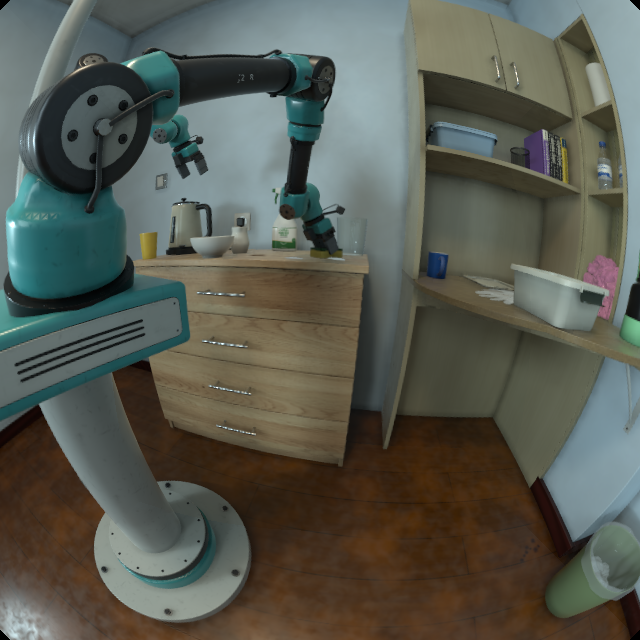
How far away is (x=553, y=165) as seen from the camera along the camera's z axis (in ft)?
2.127

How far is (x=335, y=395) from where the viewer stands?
0.857 metres

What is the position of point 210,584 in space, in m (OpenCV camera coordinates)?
(-0.299, 0.723, 0.432)

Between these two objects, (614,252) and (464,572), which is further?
(614,252)

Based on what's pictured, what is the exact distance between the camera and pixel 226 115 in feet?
3.285

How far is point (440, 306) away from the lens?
82.2cm

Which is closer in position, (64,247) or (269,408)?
(64,247)

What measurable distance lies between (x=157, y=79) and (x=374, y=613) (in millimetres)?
1113

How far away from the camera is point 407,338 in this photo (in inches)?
35.93

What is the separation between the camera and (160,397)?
102.0cm

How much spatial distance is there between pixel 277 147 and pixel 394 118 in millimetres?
540

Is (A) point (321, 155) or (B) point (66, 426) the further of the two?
(A) point (321, 155)

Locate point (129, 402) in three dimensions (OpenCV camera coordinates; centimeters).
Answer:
(-109.2, 47.3, 121.8)

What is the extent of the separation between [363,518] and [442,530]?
0.949ft

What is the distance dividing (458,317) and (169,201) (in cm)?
157.0

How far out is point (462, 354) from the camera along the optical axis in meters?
1.169

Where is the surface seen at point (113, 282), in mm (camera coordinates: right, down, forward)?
(-227, -41, 233)

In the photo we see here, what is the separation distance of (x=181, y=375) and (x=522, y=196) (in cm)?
166.9

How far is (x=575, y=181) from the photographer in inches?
24.24

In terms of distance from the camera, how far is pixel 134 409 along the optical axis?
1172 millimetres

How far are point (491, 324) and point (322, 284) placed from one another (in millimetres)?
890

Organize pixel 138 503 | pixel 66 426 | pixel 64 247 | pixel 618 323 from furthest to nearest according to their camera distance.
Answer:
pixel 618 323 → pixel 138 503 → pixel 66 426 → pixel 64 247

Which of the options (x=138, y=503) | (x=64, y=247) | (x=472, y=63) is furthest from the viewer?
(x=472, y=63)
